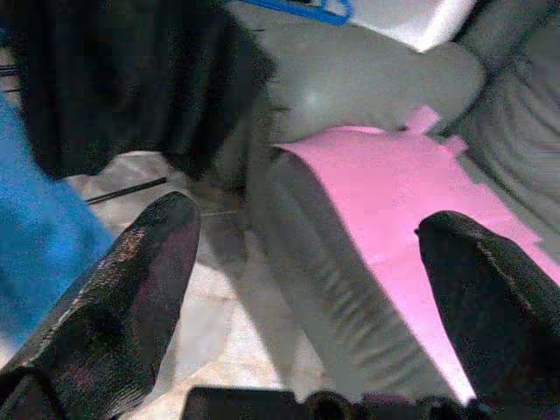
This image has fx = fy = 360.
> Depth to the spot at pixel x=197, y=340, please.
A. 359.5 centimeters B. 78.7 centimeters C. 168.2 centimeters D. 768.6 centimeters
B. 78.7 centimeters
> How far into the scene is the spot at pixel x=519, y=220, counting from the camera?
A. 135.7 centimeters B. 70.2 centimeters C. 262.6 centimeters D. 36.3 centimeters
B. 70.2 centimeters
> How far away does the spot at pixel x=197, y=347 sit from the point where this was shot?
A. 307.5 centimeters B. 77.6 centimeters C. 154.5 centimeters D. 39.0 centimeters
B. 77.6 centimeters
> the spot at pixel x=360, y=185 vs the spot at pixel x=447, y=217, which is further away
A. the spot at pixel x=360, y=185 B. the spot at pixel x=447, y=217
A. the spot at pixel x=360, y=185
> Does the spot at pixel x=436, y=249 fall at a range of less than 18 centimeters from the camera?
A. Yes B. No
A. Yes
